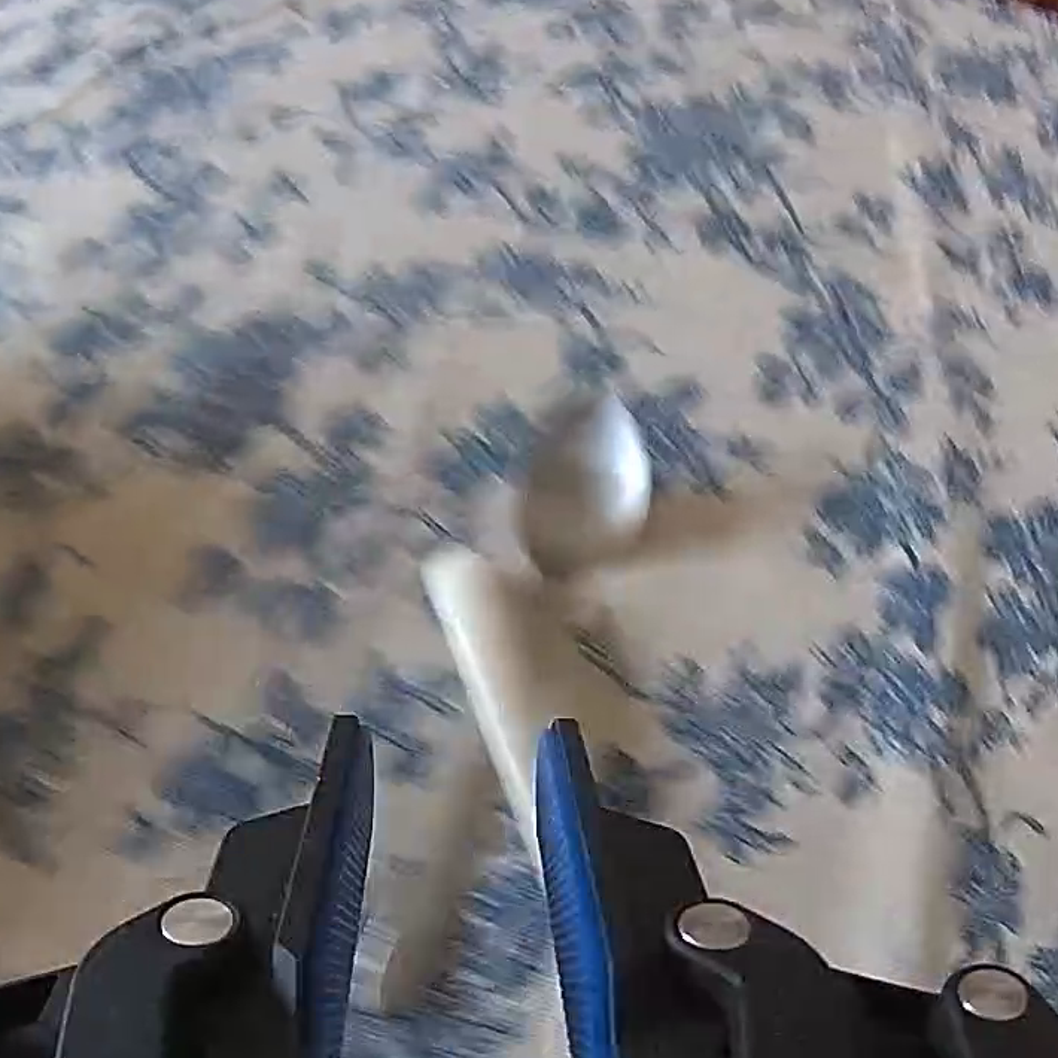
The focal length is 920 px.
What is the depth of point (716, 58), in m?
0.359
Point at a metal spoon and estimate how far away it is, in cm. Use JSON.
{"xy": [587, 477], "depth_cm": 22.1}
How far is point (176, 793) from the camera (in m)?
0.179
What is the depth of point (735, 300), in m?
0.259
